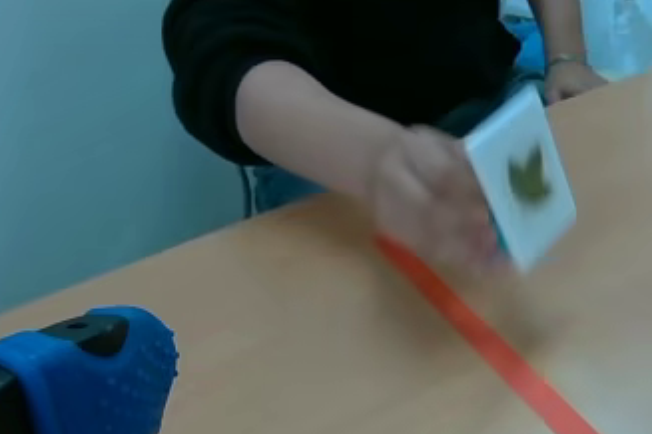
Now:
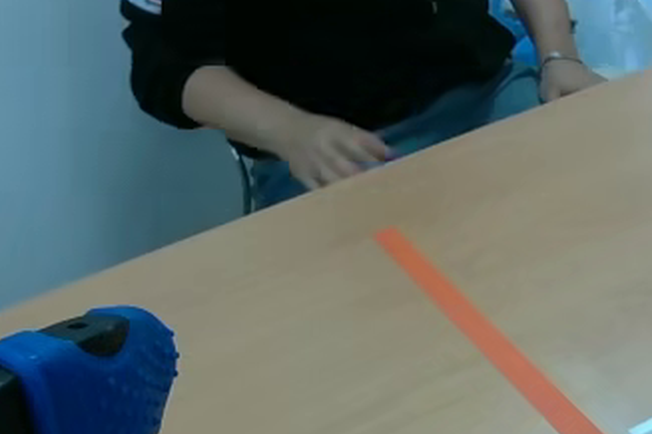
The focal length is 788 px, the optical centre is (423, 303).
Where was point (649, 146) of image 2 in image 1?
[648, 150]
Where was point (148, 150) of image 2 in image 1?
[149, 153]
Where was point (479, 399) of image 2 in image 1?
[479, 403]
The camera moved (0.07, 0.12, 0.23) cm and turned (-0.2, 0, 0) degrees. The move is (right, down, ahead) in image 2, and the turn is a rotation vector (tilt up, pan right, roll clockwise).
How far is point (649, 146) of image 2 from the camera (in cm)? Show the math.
Match in image 1: (648, 150)
Lens distortion: small
Corrected for the turn = (648, 150) rotated by (0.2, 0, 0) degrees = (648, 147)
Shift in x = 648 − 649 = -1 px, too small to triangulate
Depth by eye ≈ 67.8 cm
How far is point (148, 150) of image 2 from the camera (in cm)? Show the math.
Match in image 1: (149, 153)
Lens distortion: small
Corrected for the turn = (149, 153) rotated by (0.2, 0, 0) degrees = (149, 150)
Shift in x = 149 − 148 = 1 px, too small to triangulate
Depth by eye ≈ 106.5 cm
